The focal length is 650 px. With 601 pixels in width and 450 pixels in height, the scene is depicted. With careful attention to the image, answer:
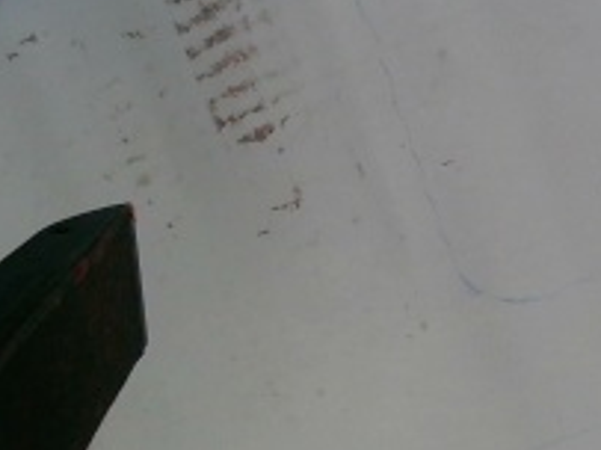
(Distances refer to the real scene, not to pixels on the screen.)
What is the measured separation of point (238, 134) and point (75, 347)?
207 mm

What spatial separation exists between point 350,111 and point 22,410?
221mm

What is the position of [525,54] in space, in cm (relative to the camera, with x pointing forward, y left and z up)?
(26.2, -9.6, 7.2)

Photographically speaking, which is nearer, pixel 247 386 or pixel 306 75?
pixel 306 75

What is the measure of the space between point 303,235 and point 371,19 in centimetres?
9.7

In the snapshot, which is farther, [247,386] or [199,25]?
[247,386]

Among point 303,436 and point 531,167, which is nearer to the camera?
point 531,167

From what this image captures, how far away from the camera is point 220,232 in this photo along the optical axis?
0.286m

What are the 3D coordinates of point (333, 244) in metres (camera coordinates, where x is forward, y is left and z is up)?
(0.283, -0.015, -0.008)

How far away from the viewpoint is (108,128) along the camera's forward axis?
281mm

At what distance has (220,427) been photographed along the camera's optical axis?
0.302 meters

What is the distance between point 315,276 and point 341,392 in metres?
0.055

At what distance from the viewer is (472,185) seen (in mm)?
274

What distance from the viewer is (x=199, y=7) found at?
26.9 centimetres

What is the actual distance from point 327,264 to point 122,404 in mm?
113

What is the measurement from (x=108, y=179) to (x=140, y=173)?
14 millimetres

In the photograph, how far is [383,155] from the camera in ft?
0.900

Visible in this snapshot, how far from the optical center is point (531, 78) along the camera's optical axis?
0.866ft

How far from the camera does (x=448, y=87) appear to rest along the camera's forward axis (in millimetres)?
267

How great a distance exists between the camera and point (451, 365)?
0.289 m

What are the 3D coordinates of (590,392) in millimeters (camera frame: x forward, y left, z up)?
(287, -134, -77)
